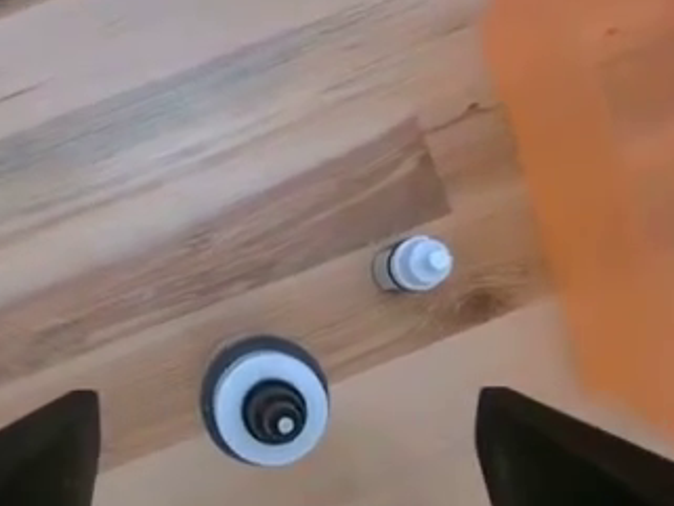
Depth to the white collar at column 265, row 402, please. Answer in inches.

The white collar at column 265, row 402 appears at a camera distance of 6.2 in.

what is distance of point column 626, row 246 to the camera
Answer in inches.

Point column 626, row 246 has a depth from the camera of 11.2 in.

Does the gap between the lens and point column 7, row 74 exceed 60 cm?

No.

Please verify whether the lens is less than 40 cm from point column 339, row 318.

Yes.

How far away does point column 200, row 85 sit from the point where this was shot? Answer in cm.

In this image, the depth of point column 200, row 85 is roughly 26.0 cm.

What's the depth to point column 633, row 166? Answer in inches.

From where the picture was taken, point column 633, row 166 is about 11.3 in away.

